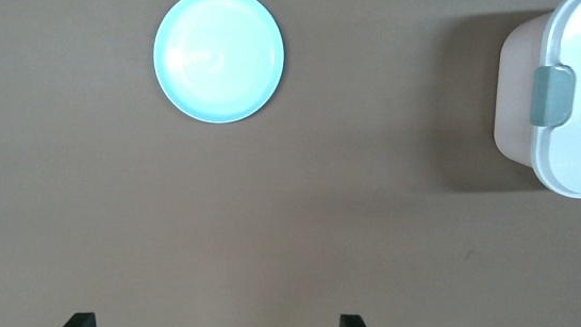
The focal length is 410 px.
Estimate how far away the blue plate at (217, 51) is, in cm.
58.3
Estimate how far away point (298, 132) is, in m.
0.62
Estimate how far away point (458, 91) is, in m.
0.60
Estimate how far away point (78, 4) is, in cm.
59.4
